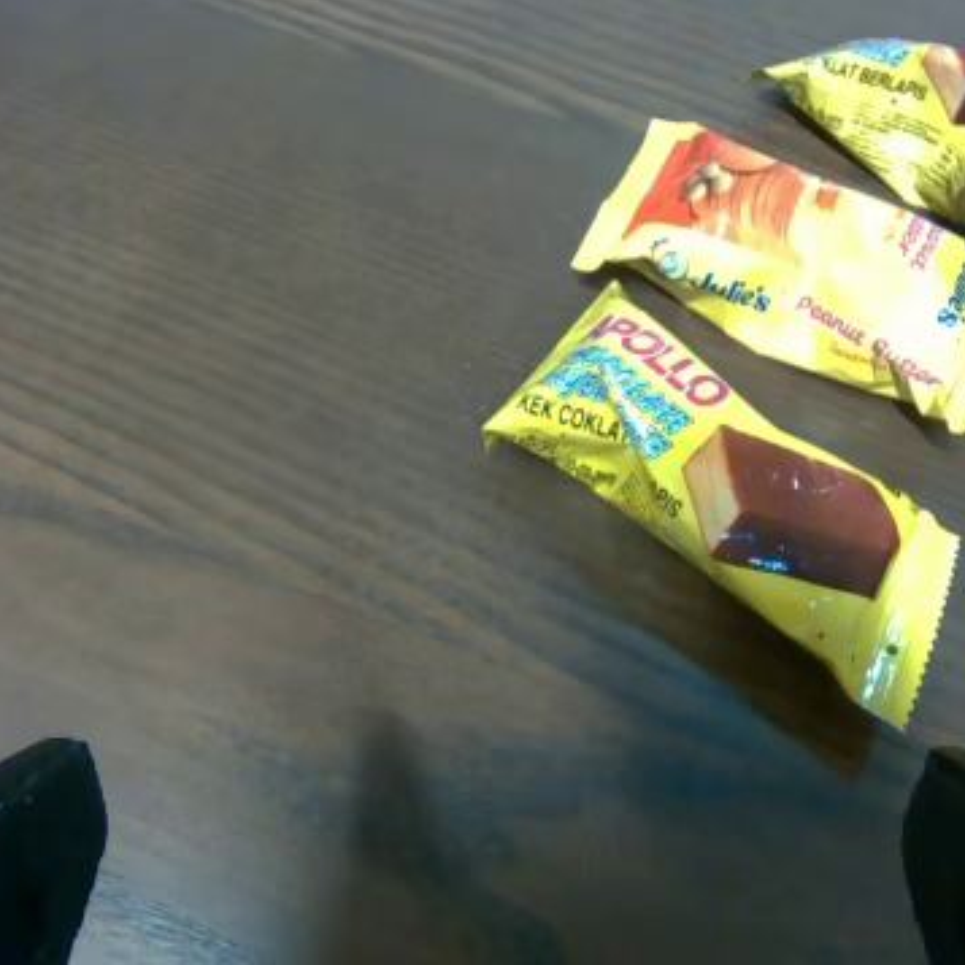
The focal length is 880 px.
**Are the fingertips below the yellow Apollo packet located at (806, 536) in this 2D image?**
Yes.

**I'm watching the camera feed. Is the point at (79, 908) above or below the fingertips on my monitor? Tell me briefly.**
In the image, the point at (79, 908) is below the fingertips.

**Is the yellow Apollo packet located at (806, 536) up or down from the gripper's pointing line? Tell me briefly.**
The gripper should go down.

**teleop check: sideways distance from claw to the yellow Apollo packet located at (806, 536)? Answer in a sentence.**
Measured sideways from the fingers, the position of the yellow Apollo packet located at (806, 536) is 6.6 cm to the right.

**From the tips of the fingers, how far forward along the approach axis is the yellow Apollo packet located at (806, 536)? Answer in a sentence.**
The gripper's remaining advance to be level with the yellow Apollo packet located at (806, 536) is 9.1 cm.

